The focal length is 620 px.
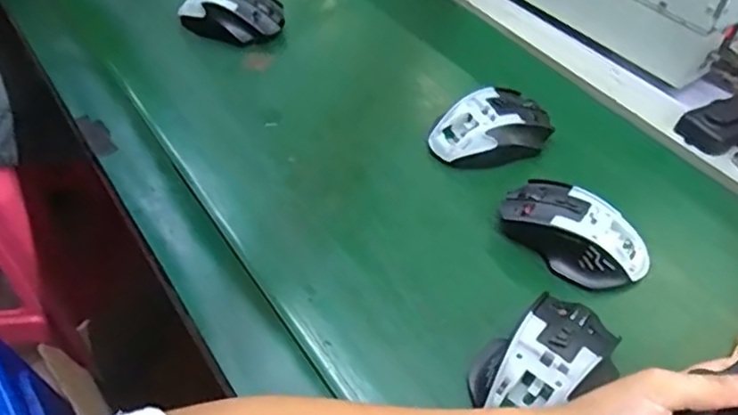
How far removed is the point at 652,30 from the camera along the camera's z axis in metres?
0.63

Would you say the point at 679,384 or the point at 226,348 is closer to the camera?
the point at 679,384

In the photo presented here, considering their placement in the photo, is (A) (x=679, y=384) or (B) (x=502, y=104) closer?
(A) (x=679, y=384)

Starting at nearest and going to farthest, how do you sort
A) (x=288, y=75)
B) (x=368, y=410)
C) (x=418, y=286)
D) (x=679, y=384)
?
(x=679, y=384) < (x=368, y=410) < (x=418, y=286) < (x=288, y=75)

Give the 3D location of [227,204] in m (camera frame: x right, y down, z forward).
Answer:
(-0.119, -0.003, 0.526)

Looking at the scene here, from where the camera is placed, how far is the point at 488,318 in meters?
0.45

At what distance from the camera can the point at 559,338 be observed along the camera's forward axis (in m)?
0.40

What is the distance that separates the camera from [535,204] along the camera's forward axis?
491 millimetres

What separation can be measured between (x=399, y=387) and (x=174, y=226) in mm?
209

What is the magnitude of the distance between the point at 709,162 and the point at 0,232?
1.01 meters

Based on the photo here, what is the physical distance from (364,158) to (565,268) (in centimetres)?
19.5

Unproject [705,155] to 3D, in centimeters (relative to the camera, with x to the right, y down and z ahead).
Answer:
(31.2, -4.8, 57.7)

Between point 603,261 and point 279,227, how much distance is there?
25.2 centimetres

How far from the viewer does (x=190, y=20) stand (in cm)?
67.5

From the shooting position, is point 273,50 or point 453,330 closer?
point 453,330

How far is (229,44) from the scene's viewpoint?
0.68 metres

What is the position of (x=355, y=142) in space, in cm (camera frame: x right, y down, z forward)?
(-1.3, -6.0, 56.6)

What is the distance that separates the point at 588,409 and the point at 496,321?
14.0 cm

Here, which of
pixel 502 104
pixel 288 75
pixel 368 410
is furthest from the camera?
pixel 288 75

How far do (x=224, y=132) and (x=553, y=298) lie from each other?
32.8 centimetres

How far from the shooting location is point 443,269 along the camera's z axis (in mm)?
482

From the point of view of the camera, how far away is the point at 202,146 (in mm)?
567

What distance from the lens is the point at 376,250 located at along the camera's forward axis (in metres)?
0.49
